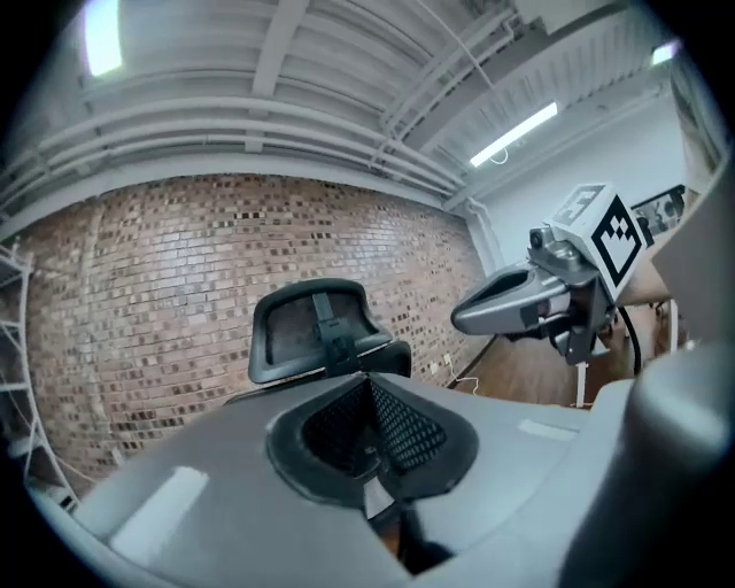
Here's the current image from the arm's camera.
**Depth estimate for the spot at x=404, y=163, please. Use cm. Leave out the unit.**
162.9

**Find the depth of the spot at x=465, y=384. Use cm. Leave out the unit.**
169.5

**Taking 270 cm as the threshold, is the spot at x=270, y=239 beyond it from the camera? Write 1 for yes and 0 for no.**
0

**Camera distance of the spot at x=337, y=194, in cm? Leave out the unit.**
151.0

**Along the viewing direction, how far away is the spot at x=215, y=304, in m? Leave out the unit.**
0.822

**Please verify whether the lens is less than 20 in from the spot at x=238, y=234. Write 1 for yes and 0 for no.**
0

